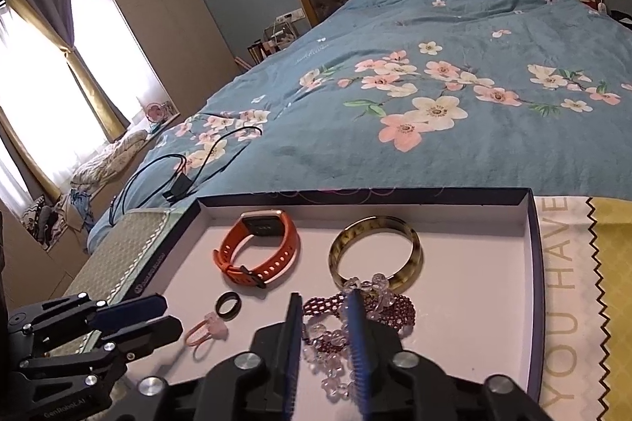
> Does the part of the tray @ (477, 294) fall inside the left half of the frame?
no
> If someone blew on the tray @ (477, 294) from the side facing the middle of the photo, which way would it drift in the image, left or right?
right
